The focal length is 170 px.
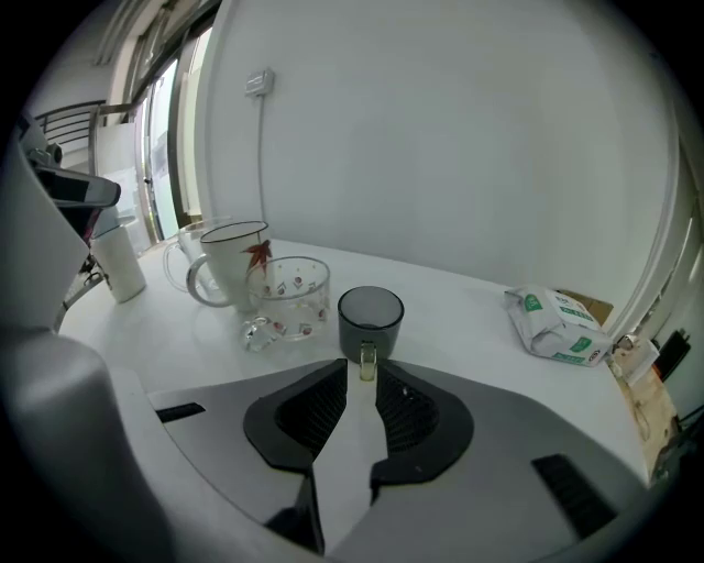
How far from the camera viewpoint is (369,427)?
3.74 inches

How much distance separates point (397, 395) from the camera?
0.077 metres

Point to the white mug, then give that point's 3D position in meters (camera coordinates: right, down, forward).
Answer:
(232, 260), at (-0.119, -0.018, 0.137)

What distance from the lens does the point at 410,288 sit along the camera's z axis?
253 millimetres

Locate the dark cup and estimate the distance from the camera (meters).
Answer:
(369, 312), 0.136 meters

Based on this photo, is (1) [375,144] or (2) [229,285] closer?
(2) [229,285]

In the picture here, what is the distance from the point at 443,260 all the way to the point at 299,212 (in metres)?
0.449

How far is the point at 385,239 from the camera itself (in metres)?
0.452

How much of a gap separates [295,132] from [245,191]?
26.9 cm

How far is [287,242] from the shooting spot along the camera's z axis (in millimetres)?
415

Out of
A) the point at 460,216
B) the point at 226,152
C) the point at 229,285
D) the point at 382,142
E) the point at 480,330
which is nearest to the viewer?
the point at 229,285

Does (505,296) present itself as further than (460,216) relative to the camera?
No

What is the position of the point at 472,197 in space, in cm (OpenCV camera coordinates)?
(28.8, -20.5, 34.3)

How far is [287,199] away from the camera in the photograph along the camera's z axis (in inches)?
18.35

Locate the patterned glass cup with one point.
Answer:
(288, 287)

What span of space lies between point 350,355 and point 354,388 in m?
0.028

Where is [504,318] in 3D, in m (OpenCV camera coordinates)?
(0.212, 0.057, 0.191)

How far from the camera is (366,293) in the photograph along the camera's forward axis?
0.148 metres

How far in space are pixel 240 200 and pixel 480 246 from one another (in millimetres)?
797

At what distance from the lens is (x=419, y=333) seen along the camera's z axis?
0.174 metres
